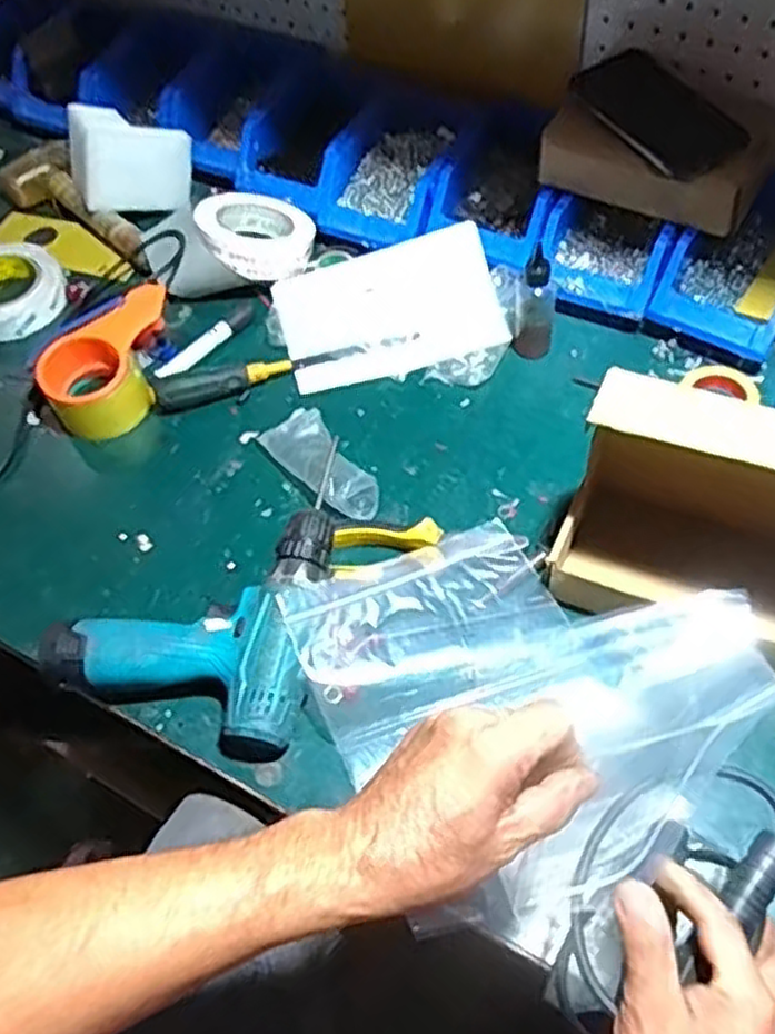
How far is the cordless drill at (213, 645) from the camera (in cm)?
65.2
